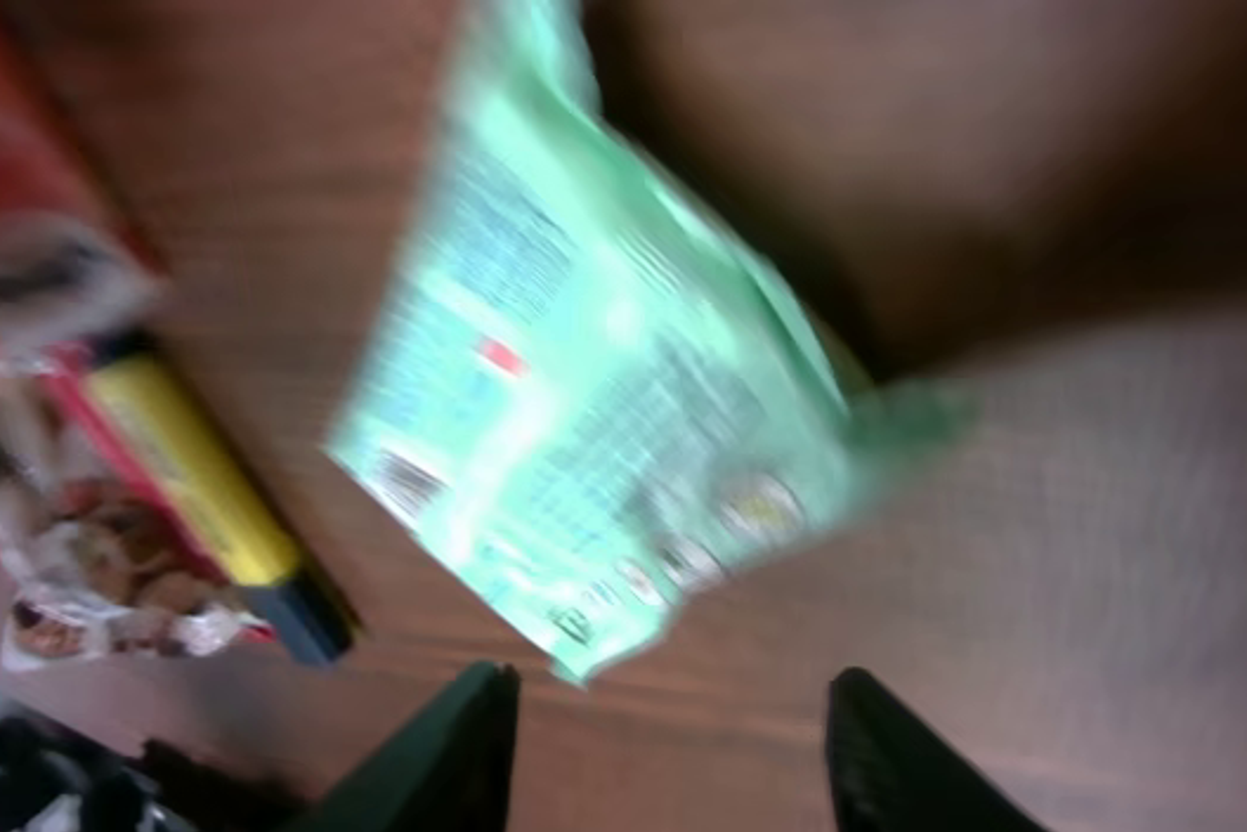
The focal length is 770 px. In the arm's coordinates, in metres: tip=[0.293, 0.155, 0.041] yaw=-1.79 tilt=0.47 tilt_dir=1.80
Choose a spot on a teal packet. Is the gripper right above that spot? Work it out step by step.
Teal packet: at (617, 429)
Where the gripper would land: (752, 559)
Offset right in the picture ~ -0.022 m
Offset up in the picture ~ 0.018 m
Picture right, in the arm's axes = (cos(yaw), sin(yaw)) = (cos(-1.79), sin(-1.79)) = (-0.217, -0.976)
Picture up, in the arm's axes = (-sin(yaw), cos(yaw)) = (0.976, -0.217)
Move = offset right * picture right + offset up * picture up = -0.022 * (-0.217, -0.976) + 0.018 * (0.976, -0.217) = (0.022, 0.018) m
Target = tip + move = (0.293, 0.155) + (0.022, 0.018) = (0.315, 0.173) m
Distance to move = sqrt(0.022**2 + 0.018**2) = 0.028 m
Lined up (within 0.02 m)? 0.028 >= 0.02, so no
